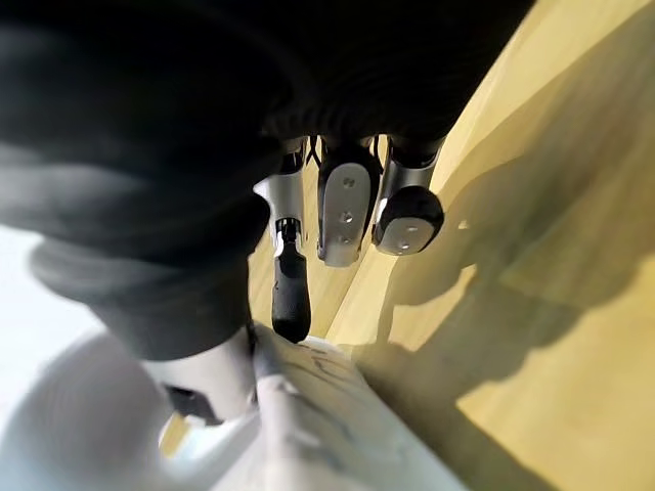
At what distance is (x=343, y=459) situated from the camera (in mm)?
67

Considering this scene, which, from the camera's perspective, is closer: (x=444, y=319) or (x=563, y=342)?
(x=563, y=342)

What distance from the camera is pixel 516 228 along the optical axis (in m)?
0.09

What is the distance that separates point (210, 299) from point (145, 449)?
0.349 ft

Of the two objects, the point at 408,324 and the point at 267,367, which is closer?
the point at 267,367

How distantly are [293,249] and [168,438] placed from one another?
0.09 metres

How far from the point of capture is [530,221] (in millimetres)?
86

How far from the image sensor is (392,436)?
8.5 centimetres

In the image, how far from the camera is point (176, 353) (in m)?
0.07

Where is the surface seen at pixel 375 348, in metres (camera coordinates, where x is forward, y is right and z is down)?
(0.156, 0.028, 0.046)

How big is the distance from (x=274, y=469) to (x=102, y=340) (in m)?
0.13

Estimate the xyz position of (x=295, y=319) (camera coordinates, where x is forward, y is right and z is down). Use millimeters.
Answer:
(121, -9, 25)

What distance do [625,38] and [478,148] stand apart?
2.25 inches

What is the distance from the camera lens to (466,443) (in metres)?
0.08

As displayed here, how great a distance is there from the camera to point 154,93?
37 mm

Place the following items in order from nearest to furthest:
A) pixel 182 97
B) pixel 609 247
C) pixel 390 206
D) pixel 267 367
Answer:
pixel 182 97 < pixel 609 247 < pixel 267 367 < pixel 390 206

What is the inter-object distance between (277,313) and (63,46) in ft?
0.33

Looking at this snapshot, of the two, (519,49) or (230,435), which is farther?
(519,49)

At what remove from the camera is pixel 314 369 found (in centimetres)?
10.1

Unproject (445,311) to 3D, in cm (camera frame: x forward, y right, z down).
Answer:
(11.0, 4.5, 1.9)

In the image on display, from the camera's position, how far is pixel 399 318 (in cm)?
14.3

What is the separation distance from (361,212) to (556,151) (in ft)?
0.19

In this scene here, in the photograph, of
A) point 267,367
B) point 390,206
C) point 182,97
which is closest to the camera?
point 182,97
